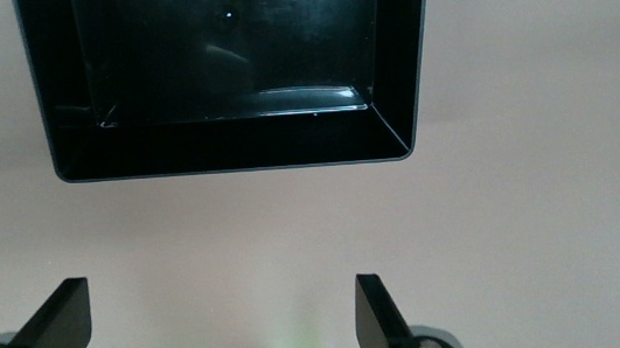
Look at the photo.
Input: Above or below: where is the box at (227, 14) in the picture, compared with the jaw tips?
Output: The box at (227, 14) appears above the jaw tips in the picture.
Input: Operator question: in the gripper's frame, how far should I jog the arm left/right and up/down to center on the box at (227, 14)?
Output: You'd move 0.012 metres to the left and 0.131 metres up.
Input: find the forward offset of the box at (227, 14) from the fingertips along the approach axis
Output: Around 0.309 metres to go.
